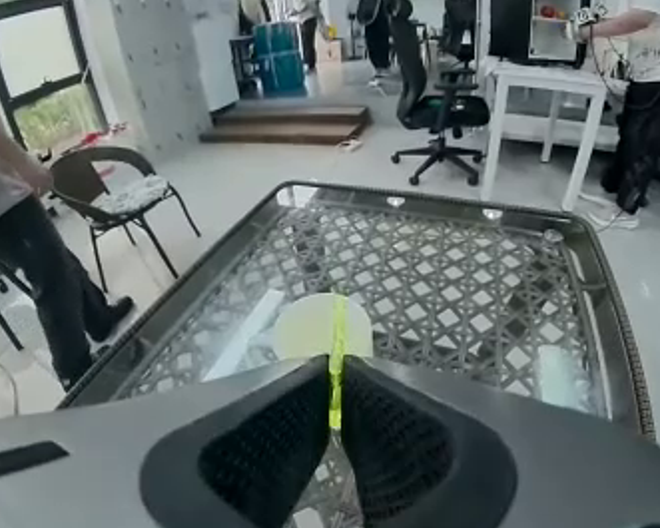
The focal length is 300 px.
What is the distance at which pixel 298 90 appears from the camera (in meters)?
3.409

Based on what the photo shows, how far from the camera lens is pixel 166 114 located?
2.568 m

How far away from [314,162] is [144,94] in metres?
1.798

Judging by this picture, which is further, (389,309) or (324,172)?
(324,172)

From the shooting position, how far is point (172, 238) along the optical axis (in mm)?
1714

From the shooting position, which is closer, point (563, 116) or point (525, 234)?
point (525, 234)

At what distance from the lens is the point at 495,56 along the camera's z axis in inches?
52.41

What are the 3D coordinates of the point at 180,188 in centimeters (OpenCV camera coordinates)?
(-119.1, -57.2, 220.1)

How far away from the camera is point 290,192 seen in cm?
62.4

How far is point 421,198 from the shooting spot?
1.798 feet

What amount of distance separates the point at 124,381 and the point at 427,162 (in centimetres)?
187.3

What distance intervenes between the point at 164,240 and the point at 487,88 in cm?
237.3

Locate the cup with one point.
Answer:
[296, 331]

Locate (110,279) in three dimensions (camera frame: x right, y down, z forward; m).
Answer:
(-1.234, 0.125, 1.513)

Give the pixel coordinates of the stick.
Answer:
(333,365)

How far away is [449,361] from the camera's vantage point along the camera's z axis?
34.0 cm

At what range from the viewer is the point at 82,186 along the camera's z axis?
121.5 cm

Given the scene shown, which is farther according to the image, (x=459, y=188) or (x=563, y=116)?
(x=563, y=116)

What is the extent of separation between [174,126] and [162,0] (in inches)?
50.30
